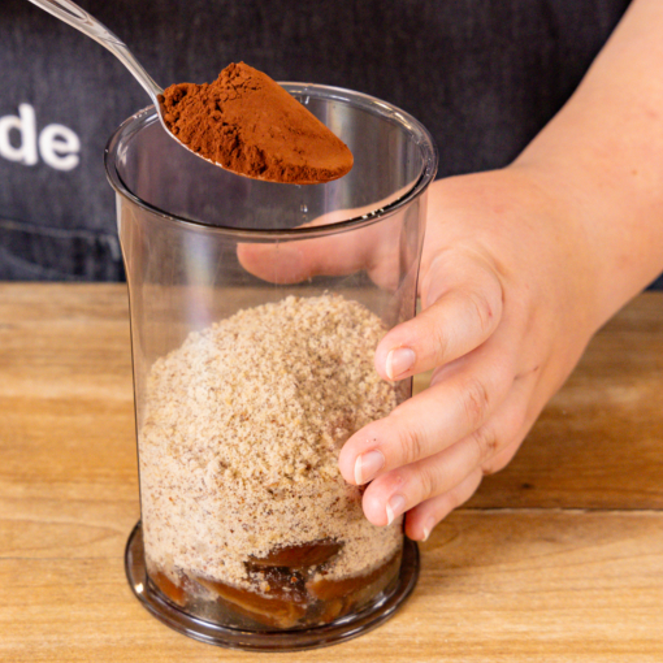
**In this picture, how far from the camera is the clear plastic blender cup? In centimeters, please.**
45.4 centimetres

**What's the as-the-crow-flies distance from the blender cup base seen at 269,638 to the brown powder on spoon seen at 254,129? In centimeters, please.**
16.8 centimetres

**What is the distance between the camera and the brown powder on spoon seen at 254,129? In centimeters, please.**
45.7 centimetres

**Please estimate how far the clear plastic blender cup seen at 265,376 lies from the point at 156,40. In centimeters, please.**
25.4 centimetres

**In this image, is the blender cup base seen at 269,638 over 20 centimetres away from the camera?**
yes

**How far into the scene is the point at 295,472, counting from the camera? In centimeters, please.**
45.4 centimetres

